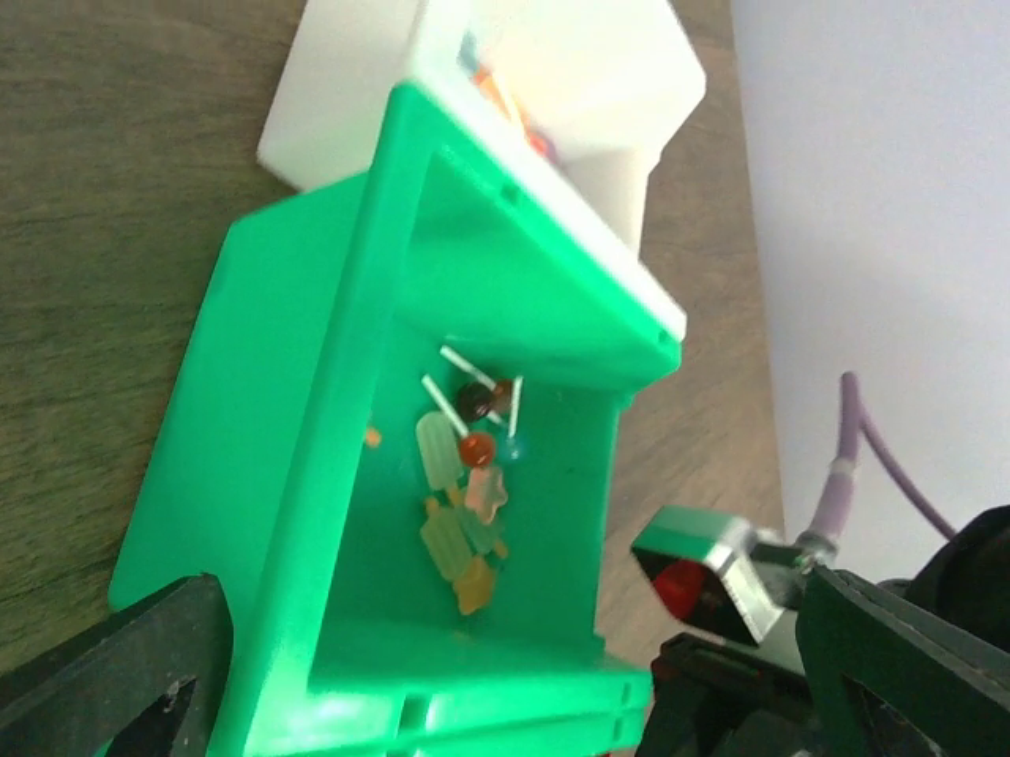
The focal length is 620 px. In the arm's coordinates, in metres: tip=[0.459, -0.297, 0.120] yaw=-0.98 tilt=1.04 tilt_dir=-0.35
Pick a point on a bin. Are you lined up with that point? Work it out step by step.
Bin: pixel (395, 473)
Going straight down, the gripper lands at: (181, 546)
Gap right in the image ≈ 0.070 m
Gap up in the image ≈ 0.016 m
Image right, in the arm's axes = (cos(yaw), sin(yaw)) = (cos(-0.98), sin(-0.98)) = (0.557, -0.830)
Image up, in the arm's axes = (-sin(yaw), cos(yaw)) = (0.830, 0.557)
Move = gap right * image right + gap up * image up = 0.070 * (0.557, -0.830) + 0.016 * (0.830, 0.557) = (0.052, -0.049) m
Target = tip + move = (0.459, -0.297) + (0.052, -0.049) = (0.511, -0.346) m
Length of the move = sqrt(0.052^2 + (-0.049)^2) = 0.071 m
Lined up (within 0.02 m)? 0.071 >= 0.02, so no
